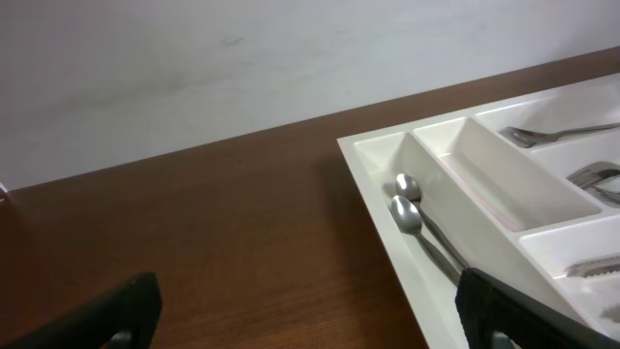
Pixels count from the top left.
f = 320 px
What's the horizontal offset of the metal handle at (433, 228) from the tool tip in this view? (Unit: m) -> right: 0.127 m
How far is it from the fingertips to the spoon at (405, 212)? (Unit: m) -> 0.250 m
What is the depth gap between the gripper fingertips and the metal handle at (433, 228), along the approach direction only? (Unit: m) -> 0.196 m
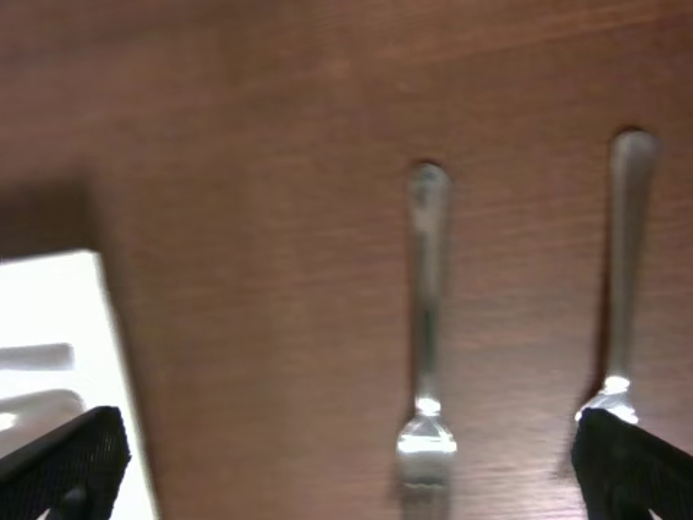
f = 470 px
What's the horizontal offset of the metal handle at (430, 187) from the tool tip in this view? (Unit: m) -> right: 0.040 m
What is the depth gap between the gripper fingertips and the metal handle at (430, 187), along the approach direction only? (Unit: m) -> 0.148 m
